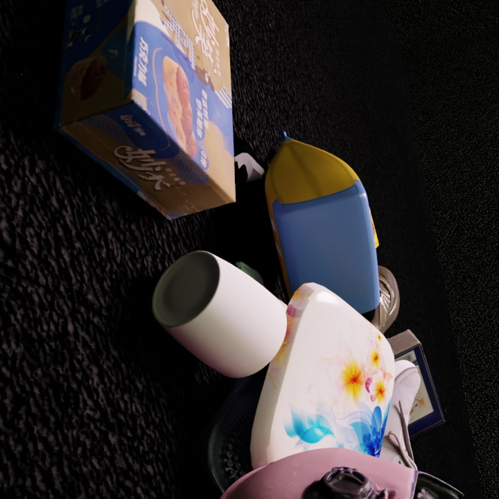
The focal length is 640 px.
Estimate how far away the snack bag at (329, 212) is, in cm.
75.0
